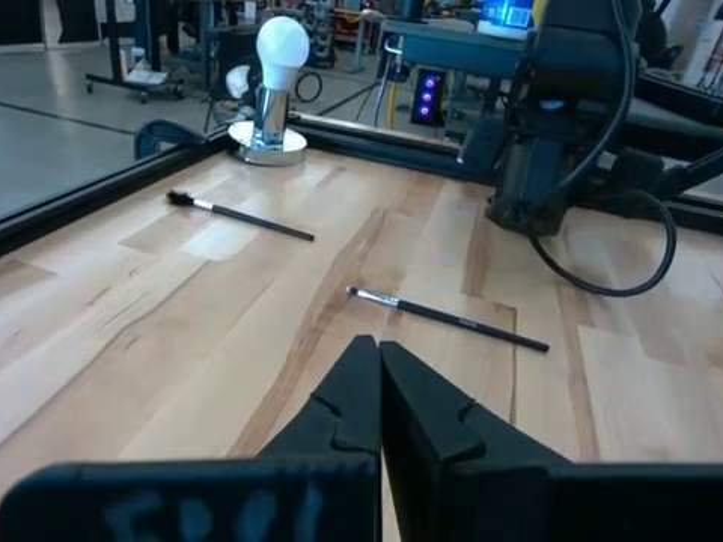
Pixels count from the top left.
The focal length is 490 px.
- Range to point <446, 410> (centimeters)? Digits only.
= 7.3
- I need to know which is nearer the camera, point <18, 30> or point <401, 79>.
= point <401, 79>
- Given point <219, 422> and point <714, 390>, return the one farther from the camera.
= point <714, 390>
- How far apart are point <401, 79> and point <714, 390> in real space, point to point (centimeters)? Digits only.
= 85.4
